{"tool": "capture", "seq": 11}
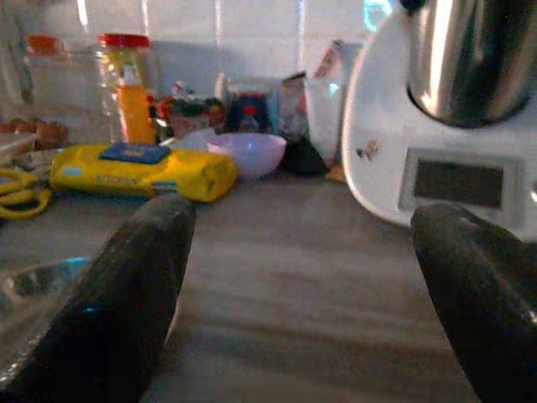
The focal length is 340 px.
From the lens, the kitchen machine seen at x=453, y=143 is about 40.3 cm away.
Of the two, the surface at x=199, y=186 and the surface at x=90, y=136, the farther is the surface at x=90, y=136.
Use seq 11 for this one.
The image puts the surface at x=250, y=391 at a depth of 20.6 cm.
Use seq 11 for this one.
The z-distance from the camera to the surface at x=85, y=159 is 47.6 cm.
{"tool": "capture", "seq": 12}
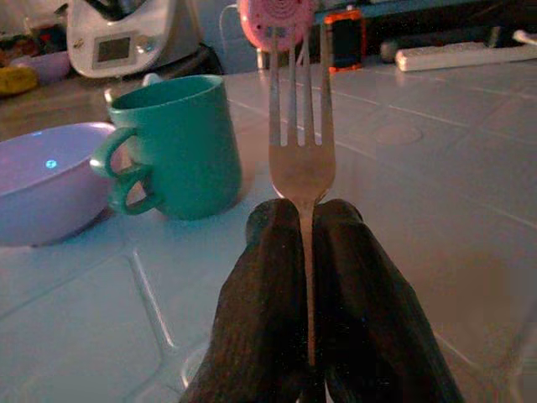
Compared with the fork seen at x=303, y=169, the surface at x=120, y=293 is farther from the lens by 9.1 cm.
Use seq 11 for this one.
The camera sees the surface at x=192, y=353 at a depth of 23.1 cm.
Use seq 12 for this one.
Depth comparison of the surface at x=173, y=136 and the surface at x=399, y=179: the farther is the surface at x=399, y=179.
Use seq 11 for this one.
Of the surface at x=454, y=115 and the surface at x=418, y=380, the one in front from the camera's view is the surface at x=418, y=380.
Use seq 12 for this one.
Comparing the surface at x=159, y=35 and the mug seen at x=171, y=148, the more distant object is the surface at x=159, y=35.
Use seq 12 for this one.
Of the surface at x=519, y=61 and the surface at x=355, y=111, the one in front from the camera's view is the surface at x=355, y=111.
